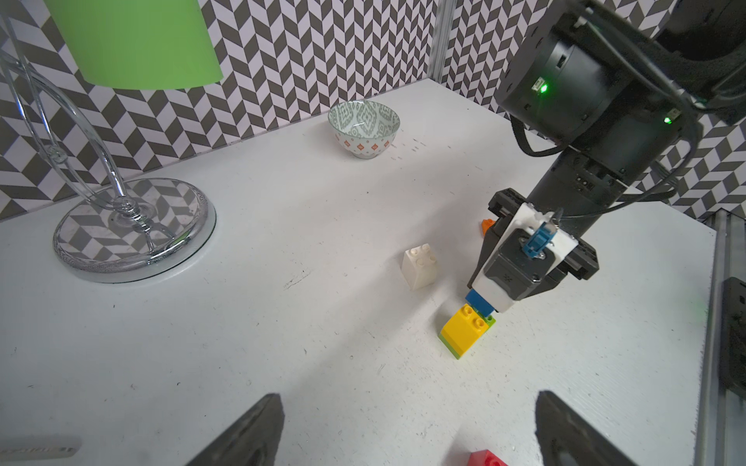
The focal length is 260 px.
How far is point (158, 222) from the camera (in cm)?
29.0
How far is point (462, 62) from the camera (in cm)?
70.7
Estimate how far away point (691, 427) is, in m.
0.26
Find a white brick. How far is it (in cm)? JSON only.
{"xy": [419, 265], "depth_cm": 28.8}
